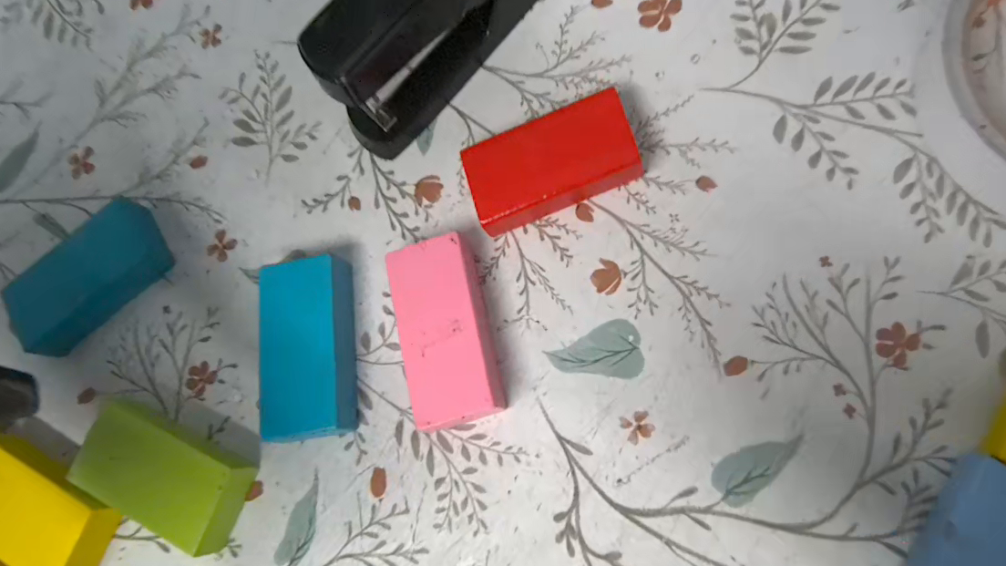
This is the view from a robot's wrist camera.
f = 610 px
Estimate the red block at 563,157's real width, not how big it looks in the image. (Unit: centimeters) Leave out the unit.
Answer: 3.1
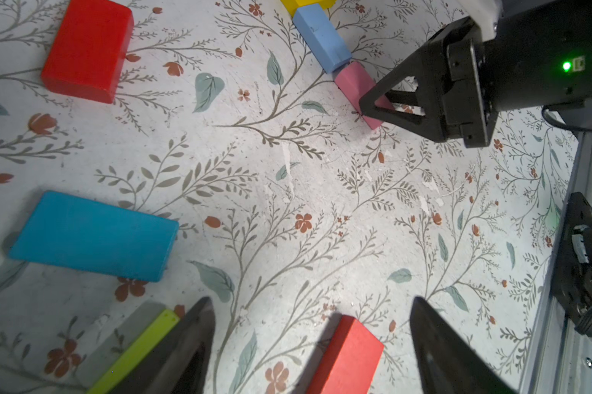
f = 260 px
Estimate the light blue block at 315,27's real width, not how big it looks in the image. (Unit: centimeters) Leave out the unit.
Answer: 3.2
